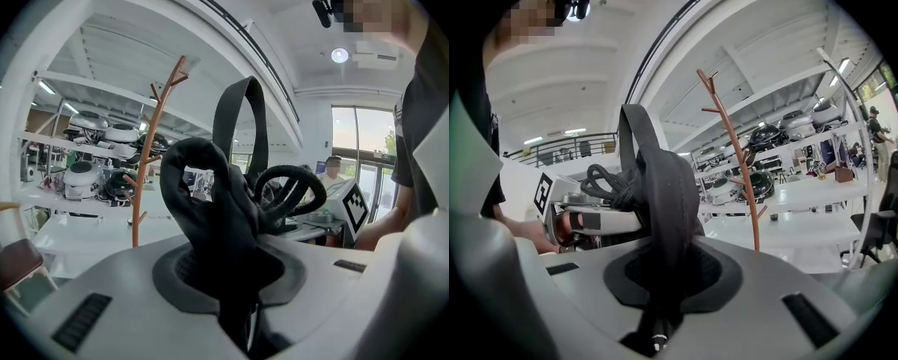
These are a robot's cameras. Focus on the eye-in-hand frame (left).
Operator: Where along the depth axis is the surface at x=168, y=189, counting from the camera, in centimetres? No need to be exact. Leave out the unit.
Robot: 8
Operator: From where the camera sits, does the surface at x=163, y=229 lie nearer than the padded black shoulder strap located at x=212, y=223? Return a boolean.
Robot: False
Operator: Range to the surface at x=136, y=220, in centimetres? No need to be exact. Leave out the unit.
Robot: 49
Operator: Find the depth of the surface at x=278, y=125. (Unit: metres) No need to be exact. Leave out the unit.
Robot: 2.15
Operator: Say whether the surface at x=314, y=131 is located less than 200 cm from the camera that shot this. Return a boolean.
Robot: False
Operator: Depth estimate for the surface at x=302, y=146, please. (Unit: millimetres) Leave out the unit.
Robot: 3450
